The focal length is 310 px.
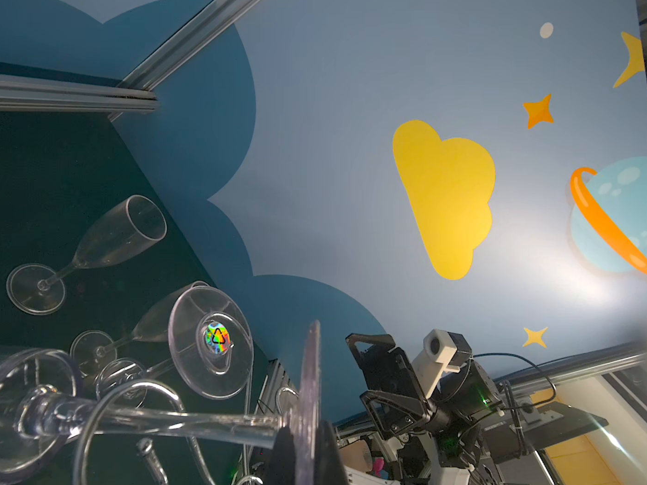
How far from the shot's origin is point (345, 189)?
0.72 metres

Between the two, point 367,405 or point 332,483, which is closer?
point 332,483

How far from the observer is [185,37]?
597 millimetres

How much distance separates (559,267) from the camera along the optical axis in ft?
2.44

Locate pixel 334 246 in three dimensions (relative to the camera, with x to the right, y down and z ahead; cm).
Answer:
(2.5, 1.4, 76.3)

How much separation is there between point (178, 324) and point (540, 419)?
943 mm

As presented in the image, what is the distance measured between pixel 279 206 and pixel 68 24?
17.71 inches

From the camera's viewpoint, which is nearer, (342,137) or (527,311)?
(342,137)

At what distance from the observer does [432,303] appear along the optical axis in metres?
0.80

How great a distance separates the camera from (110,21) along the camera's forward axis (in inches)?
17.75

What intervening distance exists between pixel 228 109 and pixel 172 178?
209mm

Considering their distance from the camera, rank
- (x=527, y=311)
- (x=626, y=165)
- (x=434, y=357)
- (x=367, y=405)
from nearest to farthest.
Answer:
(x=367, y=405), (x=434, y=357), (x=626, y=165), (x=527, y=311)

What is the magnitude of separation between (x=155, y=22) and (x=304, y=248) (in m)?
0.50

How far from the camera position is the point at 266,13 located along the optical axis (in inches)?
23.95

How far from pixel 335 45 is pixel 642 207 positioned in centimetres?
68.9

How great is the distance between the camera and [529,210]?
70.4 cm

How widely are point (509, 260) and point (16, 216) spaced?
0.92m

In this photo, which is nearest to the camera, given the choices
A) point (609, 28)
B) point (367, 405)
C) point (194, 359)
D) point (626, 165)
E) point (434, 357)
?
point (194, 359)

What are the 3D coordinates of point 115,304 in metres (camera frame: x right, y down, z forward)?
(-0.344, 0.096, 0.481)

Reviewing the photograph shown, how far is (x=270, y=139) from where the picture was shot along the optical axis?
68.8cm

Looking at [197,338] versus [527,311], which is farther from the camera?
[527,311]

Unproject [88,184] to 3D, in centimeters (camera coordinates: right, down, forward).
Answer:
(-41.8, -9.6, 52.5)

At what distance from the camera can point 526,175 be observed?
2.233 feet
